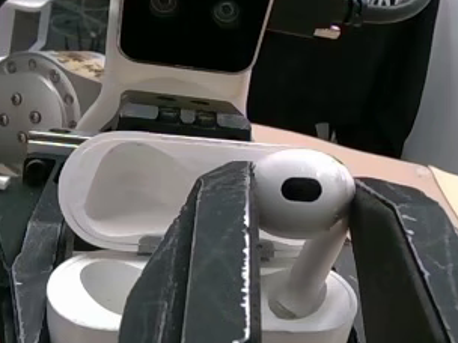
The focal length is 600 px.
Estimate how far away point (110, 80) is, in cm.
17.4
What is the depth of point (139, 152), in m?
0.135
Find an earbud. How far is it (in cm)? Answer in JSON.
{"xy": [305, 188], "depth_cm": 9.7}
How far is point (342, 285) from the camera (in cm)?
11.4
